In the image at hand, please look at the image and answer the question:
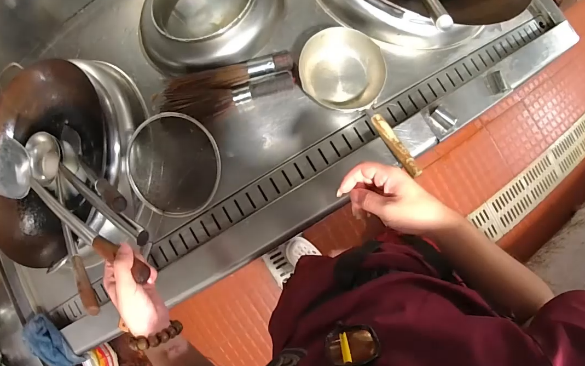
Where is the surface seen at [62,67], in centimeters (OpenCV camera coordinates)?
(-57.0, -25.9, 64.0)

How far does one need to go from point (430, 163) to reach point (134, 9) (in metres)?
1.298

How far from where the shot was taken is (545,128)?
1.444m

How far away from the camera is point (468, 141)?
4.647ft

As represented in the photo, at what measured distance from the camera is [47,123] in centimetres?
69.9

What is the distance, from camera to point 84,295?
46.4 cm

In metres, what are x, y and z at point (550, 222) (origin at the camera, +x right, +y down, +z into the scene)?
(1.284, 0.231, 1.322)

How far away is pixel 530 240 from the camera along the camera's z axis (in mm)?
1304

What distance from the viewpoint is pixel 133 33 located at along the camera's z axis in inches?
30.05

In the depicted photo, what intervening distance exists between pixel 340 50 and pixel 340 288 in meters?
0.507

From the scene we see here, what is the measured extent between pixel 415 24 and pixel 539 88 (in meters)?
1.312

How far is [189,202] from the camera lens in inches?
28.00

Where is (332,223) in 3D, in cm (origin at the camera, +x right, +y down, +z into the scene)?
(17.3, 17.9, 147.8)

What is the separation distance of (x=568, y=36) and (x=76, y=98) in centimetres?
136.3

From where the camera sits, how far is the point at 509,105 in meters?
1.430

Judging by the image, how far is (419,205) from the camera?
381 millimetres
